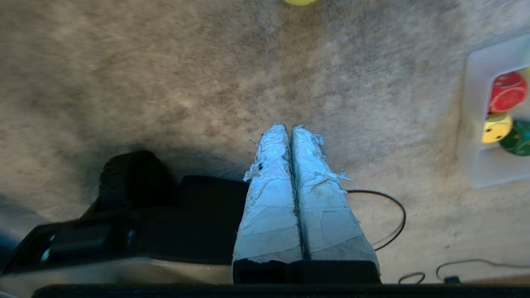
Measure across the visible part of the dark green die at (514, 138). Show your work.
Actual size ≈ 6.4 cm
Opposite edges: (514, 120), (514, 155)
Apparent size = 155 - 120 = 35 px
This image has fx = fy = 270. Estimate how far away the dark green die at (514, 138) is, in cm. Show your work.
Distance from the camera = focal length * actual size / apparent size = 270 * 6.4 / 35 = 49.4 cm
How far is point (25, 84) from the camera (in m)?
0.45
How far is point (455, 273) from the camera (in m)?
1.03
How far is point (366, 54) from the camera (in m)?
0.41
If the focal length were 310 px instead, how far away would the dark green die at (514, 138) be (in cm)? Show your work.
Distance from the camera = focal length * actual size / apparent size = 310 * 6.4 / 35 = 56.7 cm
